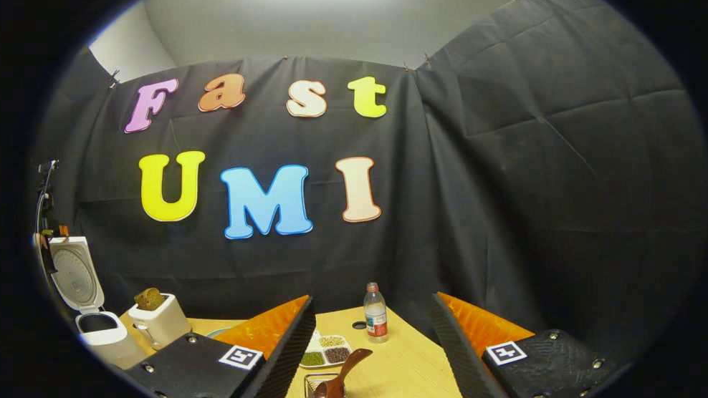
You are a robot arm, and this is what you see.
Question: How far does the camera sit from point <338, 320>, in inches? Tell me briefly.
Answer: From the viewpoint of this photo, point <338, 320> is 28.2 inches away.

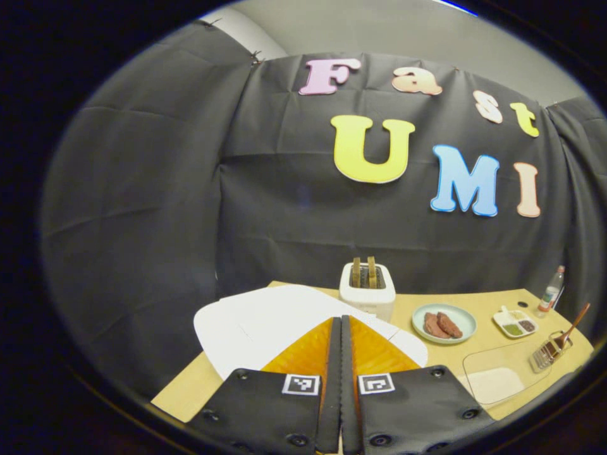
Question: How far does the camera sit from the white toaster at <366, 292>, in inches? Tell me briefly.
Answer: From the viewpoint of this photo, the white toaster at <366, 292> is 16.4 inches away.

